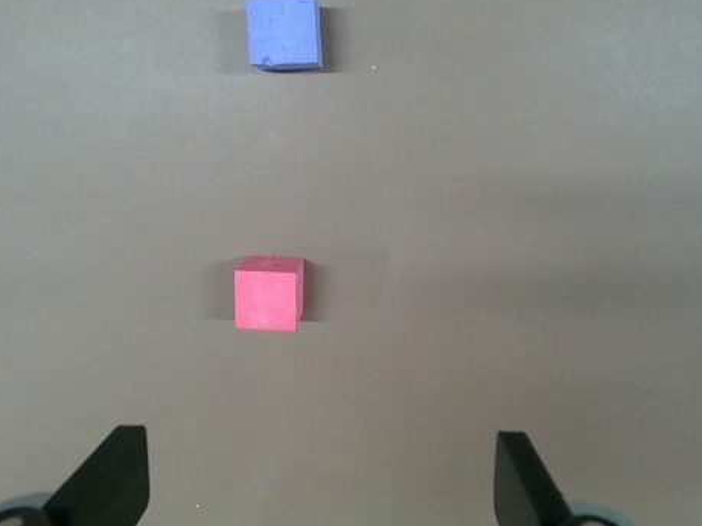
<question>In the camera image, with column numbers increasing leftward, does the purple-blue block near column 282, row 22 have a larger or smaller column number than the gripper?</question>
<answer>larger</answer>
<question>Scanning this photo from bottom to top, which do you reach first, the purple-blue block near column 282, row 22 or the pinkish-red block near column 268, row 287?</question>
<answer>the pinkish-red block</answer>
<question>If this photo were mirrored horizontally, on which side of the gripper would the pinkish-red block near column 268, row 287 appear, left or right?</question>
<answer>right</answer>
